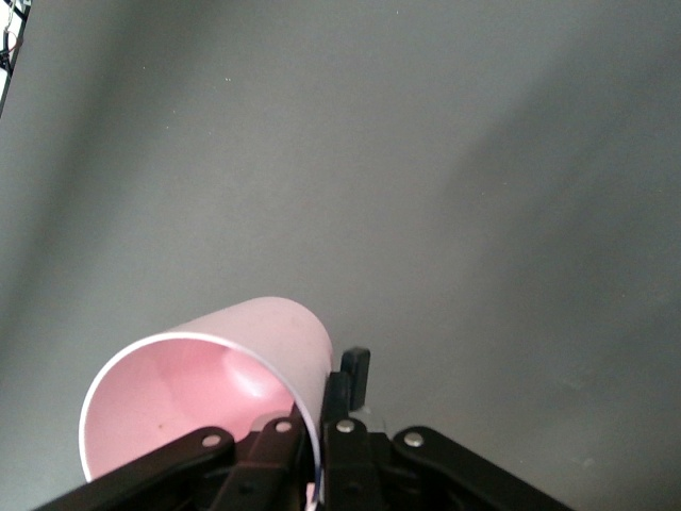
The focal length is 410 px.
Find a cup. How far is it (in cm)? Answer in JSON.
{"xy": [208, 388], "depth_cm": 19.6}
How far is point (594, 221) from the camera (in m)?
0.486
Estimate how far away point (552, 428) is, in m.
0.602
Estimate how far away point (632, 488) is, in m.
0.616
